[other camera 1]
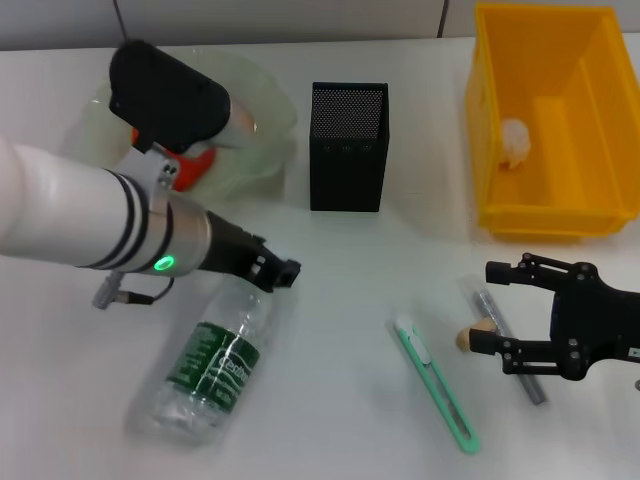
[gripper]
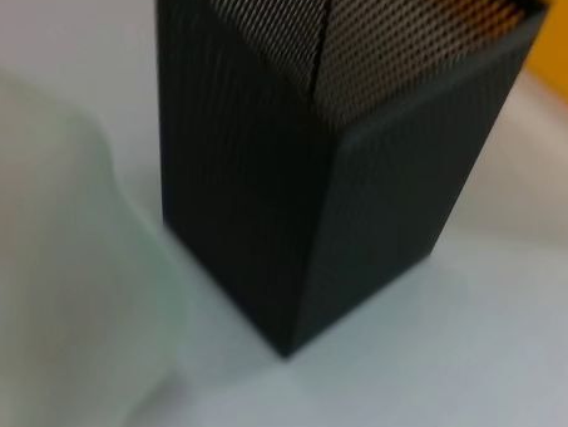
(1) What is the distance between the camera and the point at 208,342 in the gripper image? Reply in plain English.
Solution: Looking through the camera, the point at 208,342 in the gripper image is about 25.9 cm away.
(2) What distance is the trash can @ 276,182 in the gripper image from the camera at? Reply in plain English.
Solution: In camera coordinates, the trash can @ 276,182 in the gripper image has a depth of 20.2 cm.
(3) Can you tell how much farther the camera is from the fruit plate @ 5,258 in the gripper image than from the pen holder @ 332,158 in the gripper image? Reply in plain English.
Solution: Taking the pen holder @ 332,158 in the gripper image as the reference, the fruit plate @ 5,258 in the gripper image is farther away by 7.9 cm.
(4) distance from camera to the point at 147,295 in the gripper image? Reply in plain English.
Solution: The depth of the point at 147,295 in the gripper image is 21.7 cm.
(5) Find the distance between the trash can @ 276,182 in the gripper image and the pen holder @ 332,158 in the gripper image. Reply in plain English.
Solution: The real-world distance between the trash can @ 276,182 in the gripper image and the pen holder @ 332,158 in the gripper image is approximately 2.8 cm.
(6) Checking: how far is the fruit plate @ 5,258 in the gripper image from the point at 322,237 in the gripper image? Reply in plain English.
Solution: The fruit plate @ 5,258 in the gripper image and the point at 322,237 in the gripper image are 11.8 cm apart.
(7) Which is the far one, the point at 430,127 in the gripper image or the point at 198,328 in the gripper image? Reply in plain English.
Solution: Given the point at 430,127 in the gripper image and the point at 198,328 in the gripper image, the farther one from the lens is the point at 198,328 in the gripper image.
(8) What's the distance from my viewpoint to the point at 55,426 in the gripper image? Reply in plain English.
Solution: Seen from the camera, the point at 55,426 in the gripper image lies at a depth of 21.7 cm.
